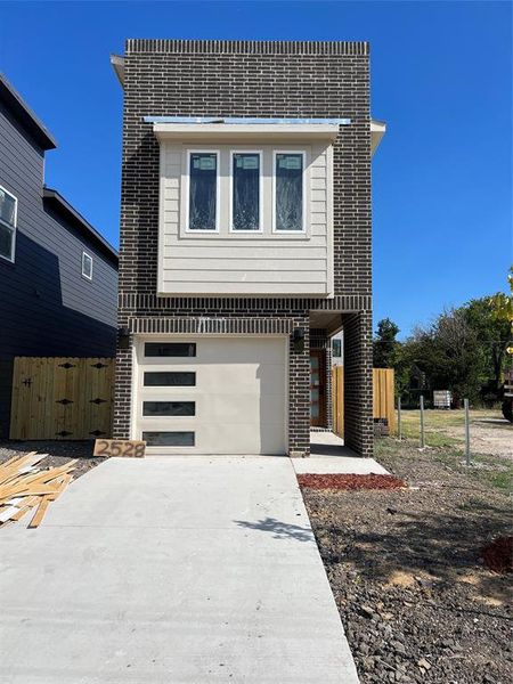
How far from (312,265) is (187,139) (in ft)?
10.2

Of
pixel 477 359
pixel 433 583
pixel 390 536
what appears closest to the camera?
pixel 433 583

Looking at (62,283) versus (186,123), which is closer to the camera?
(186,123)

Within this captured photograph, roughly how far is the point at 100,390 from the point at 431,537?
27.0ft

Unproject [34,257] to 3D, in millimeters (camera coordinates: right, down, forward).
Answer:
(-5393, -2066, 12844)

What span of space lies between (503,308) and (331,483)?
3534mm

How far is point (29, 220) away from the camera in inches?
493

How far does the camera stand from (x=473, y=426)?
1888 centimetres

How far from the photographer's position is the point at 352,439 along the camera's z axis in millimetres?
10180

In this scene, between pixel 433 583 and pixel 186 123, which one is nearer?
pixel 433 583

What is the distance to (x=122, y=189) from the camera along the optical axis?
373 inches

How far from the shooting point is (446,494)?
6871mm

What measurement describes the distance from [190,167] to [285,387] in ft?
13.9

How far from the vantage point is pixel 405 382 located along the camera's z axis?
32562mm

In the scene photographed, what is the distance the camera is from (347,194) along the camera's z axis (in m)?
9.51

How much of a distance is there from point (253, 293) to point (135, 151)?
3.38m

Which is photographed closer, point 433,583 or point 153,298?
point 433,583

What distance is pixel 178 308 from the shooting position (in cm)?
928

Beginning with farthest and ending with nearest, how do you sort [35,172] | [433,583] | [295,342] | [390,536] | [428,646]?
[35,172] → [295,342] → [390,536] → [433,583] → [428,646]

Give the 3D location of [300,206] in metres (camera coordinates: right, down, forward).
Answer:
(0.78, -2.39, 9.35)

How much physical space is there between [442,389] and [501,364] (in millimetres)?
5522

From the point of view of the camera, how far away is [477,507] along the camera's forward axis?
20.3ft

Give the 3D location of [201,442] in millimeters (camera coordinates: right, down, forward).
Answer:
(-977, 1782, 9328)
